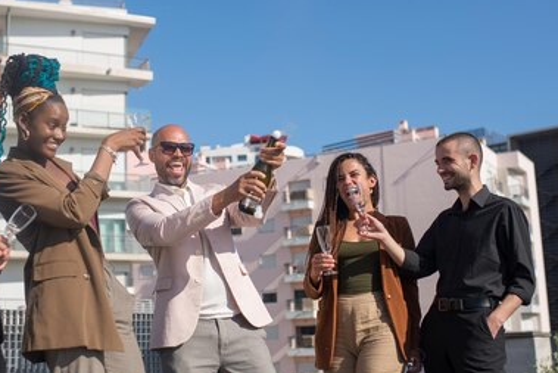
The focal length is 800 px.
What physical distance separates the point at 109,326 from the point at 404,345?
56.4 inches

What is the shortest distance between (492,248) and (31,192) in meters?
2.12

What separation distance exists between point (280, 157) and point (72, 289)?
103 centimetres

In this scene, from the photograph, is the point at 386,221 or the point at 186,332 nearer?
the point at 186,332

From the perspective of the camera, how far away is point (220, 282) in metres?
3.53

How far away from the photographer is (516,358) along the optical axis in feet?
36.4

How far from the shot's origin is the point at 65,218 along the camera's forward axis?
2.79 meters

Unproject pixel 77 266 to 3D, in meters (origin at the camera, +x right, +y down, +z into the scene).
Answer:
(-0.74, 0.29, 2.88)

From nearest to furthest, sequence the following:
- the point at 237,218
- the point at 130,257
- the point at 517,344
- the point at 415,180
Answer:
the point at 237,218 → the point at 517,344 → the point at 130,257 → the point at 415,180

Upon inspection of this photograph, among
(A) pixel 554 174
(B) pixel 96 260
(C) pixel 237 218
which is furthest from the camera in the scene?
(A) pixel 554 174

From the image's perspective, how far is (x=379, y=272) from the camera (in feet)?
12.5

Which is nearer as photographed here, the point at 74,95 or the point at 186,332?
the point at 186,332

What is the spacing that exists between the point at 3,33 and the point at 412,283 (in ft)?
117

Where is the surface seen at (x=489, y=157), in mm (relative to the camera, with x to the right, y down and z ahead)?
(14010, -1971, 55080)

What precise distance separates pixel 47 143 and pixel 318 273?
4.54ft

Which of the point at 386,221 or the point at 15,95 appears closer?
the point at 15,95

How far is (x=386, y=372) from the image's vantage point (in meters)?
3.60

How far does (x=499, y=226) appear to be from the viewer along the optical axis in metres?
3.84

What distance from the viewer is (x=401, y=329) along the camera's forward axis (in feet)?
12.0

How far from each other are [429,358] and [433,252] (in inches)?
21.6

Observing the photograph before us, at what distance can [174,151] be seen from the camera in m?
3.66

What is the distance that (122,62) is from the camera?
3720 cm

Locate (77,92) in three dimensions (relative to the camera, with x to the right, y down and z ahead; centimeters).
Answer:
(-925, -433, 3619)
